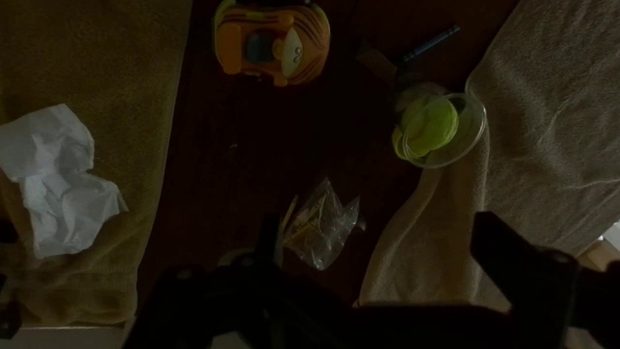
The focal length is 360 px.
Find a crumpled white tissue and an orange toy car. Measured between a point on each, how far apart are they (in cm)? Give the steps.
Crumpled white tissue: pixel (62, 179), depth ≈ 41.6 cm
Orange toy car: pixel (310, 58), depth ≈ 36.6 cm
Gap in the image plane ≈ 31.6 cm
Depth gap = 41.6 - 36.6 = 5.0 cm
Straight-line distance = √(gap in the image plane² + depth gap²) = √(31.6² + 5.0²) = 32.0 cm
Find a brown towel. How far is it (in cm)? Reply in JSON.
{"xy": [121, 73], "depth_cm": 38.0}
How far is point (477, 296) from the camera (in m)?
0.873
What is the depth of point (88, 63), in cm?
36.9
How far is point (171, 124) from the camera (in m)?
0.440
